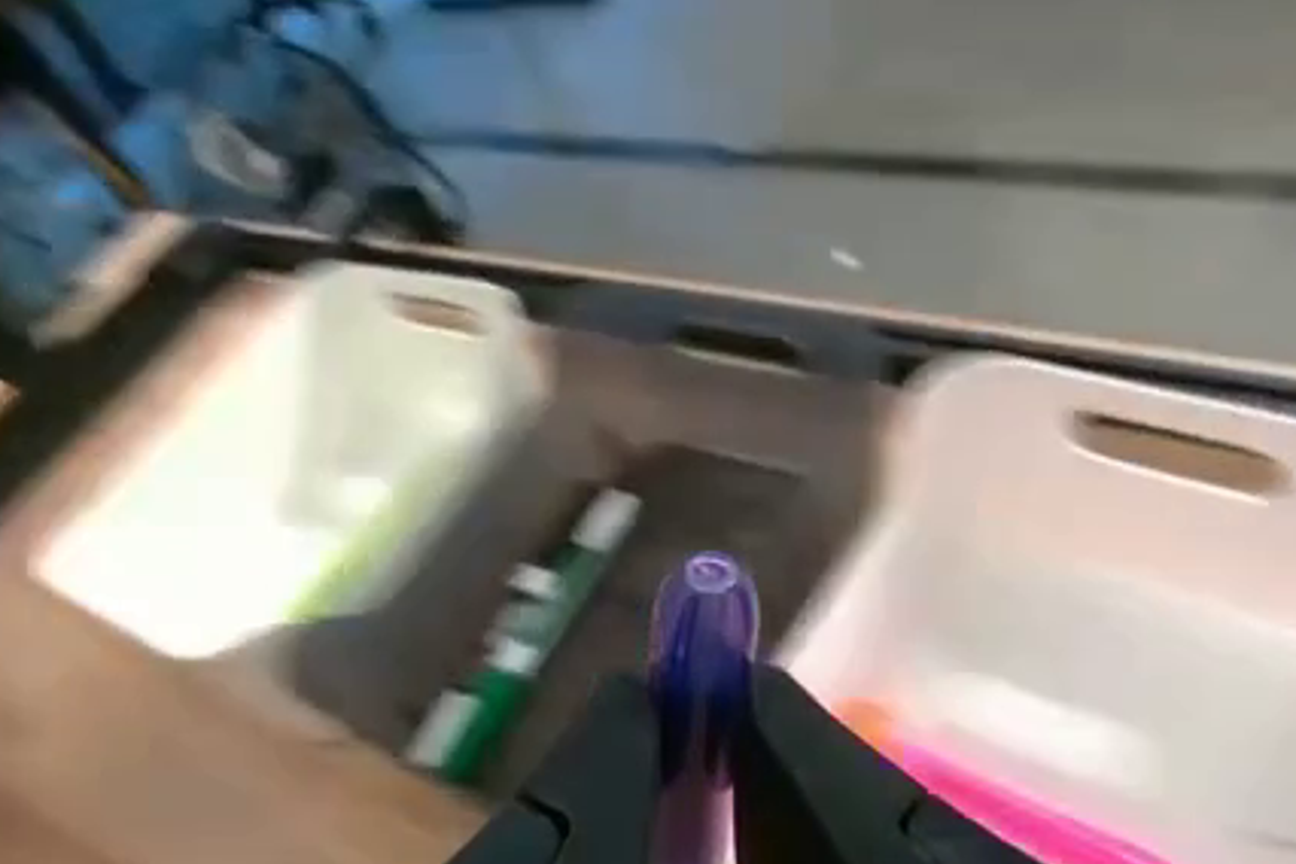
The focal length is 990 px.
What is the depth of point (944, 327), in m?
0.41
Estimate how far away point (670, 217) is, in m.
2.22
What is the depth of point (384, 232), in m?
0.61
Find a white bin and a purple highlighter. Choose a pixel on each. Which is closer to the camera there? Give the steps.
White bin: at (1139, 634), depth ~ 30.9 cm
Purple highlighter: at (704, 600), depth ~ 9.1 cm
Depths: 9.1 < 30.9
Closer: purple highlighter
